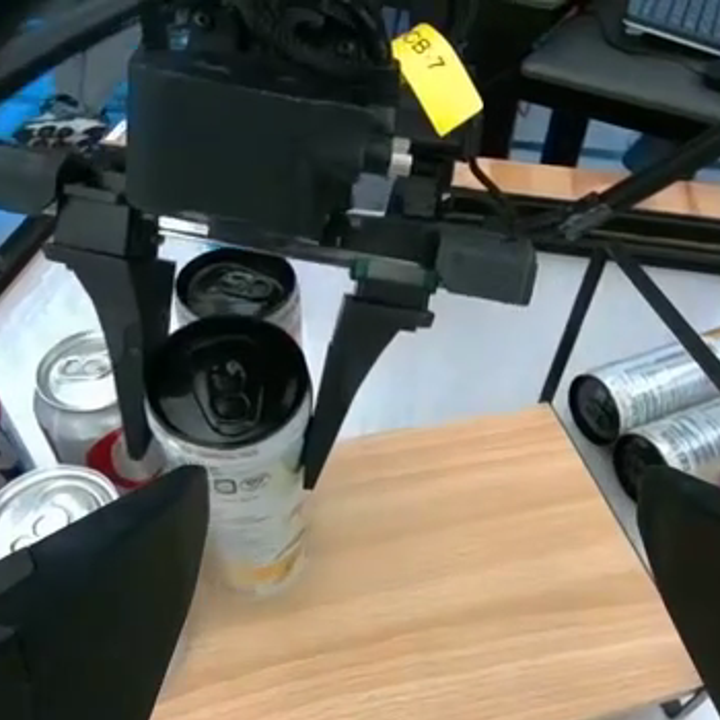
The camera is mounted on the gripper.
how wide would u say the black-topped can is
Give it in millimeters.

46 mm

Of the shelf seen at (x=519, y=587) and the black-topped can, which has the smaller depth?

The black-topped can is closer.

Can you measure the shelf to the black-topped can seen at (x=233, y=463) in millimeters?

I get 212 mm.

